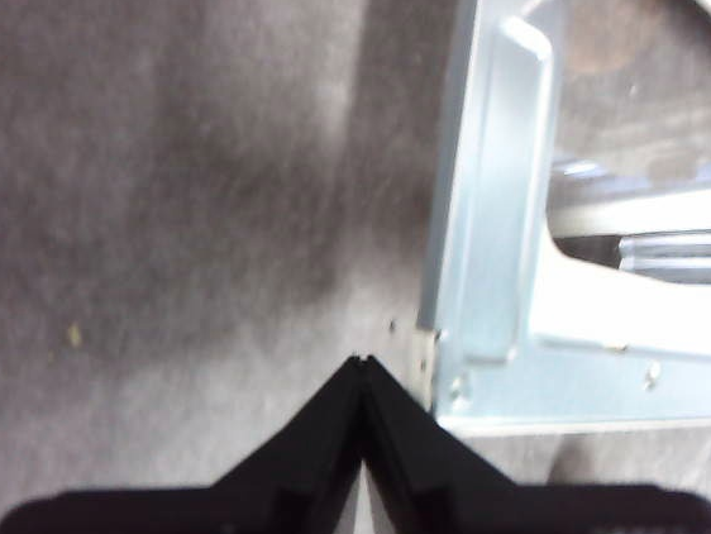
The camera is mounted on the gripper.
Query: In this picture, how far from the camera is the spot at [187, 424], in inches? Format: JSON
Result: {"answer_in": 5.5}
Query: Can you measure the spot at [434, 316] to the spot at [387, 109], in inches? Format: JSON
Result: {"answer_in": 2.9}
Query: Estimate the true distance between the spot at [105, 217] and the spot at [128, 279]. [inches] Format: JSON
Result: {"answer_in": 0.6}
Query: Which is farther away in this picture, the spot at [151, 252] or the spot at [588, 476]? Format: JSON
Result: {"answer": "spot at [588, 476]"}
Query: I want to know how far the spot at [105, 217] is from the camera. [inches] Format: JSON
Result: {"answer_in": 4.9}
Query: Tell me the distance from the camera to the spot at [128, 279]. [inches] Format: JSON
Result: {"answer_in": 5.0}
